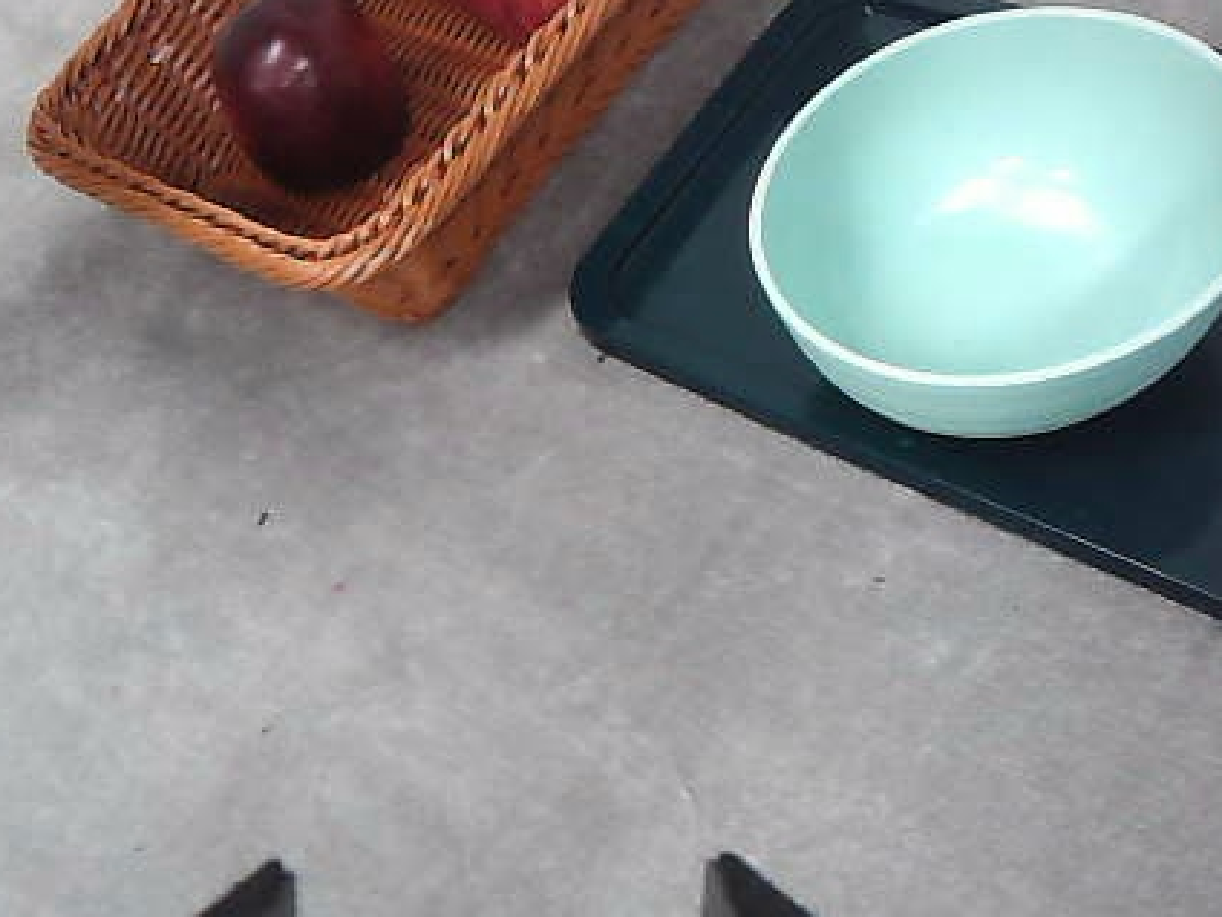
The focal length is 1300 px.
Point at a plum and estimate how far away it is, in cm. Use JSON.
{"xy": [309, 82], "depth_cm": 44.1}
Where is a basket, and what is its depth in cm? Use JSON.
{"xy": [410, 235], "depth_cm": 37.9}
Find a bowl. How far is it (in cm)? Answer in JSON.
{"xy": [1013, 217], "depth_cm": 37.1}
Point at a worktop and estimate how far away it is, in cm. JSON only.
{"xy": [500, 653], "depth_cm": 37.2}
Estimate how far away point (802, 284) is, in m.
0.349
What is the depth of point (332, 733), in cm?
37.8
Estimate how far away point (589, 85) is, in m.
0.441
